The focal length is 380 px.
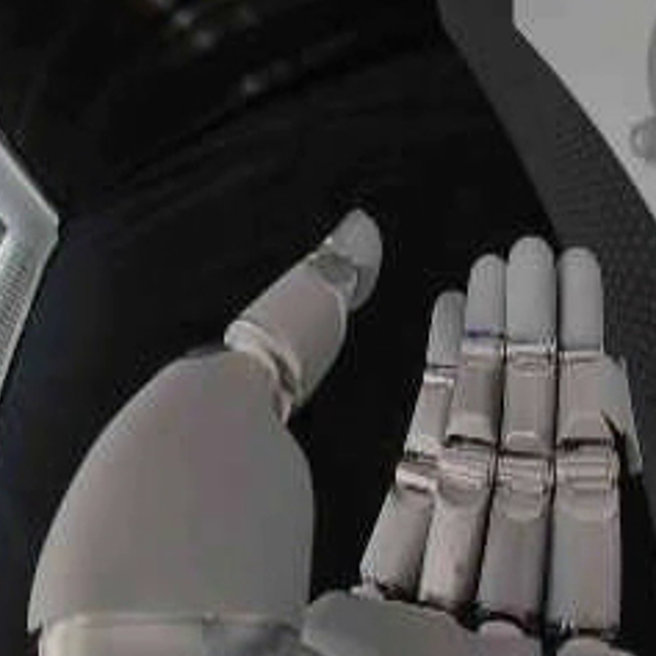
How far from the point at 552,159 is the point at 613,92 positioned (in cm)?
14.0

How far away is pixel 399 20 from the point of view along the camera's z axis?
94.9cm

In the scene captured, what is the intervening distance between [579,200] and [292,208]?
2.351ft

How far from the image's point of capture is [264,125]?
43.99 inches

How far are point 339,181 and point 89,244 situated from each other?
0.977m

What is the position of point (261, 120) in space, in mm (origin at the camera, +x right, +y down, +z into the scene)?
(-214, -539, 1137)

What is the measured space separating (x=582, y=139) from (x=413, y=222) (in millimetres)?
489

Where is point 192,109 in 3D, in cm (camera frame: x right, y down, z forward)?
(-46.0, -60.3, 115.8)

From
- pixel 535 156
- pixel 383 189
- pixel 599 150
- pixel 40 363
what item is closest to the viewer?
pixel 599 150

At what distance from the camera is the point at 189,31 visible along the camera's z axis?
0.976 meters

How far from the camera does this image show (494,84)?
0.441 metres

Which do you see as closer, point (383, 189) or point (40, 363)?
point (383, 189)

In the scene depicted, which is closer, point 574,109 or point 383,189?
point 574,109

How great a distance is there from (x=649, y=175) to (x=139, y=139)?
1.433 m

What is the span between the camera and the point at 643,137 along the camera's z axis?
14.8cm

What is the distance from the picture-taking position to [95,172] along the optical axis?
125.8 centimetres

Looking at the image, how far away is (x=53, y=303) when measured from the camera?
1.188 metres

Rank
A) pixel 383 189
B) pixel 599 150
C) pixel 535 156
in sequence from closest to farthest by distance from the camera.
1. pixel 599 150
2. pixel 535 156
3. pixel 383 189

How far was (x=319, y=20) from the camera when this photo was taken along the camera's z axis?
98.5 cm

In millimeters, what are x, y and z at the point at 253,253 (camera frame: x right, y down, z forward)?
(-181, -147, 894)

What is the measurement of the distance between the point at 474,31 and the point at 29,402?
4.690 feet

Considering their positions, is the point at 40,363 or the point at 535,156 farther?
the point at 40,363

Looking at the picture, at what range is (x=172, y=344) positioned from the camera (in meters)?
0.857
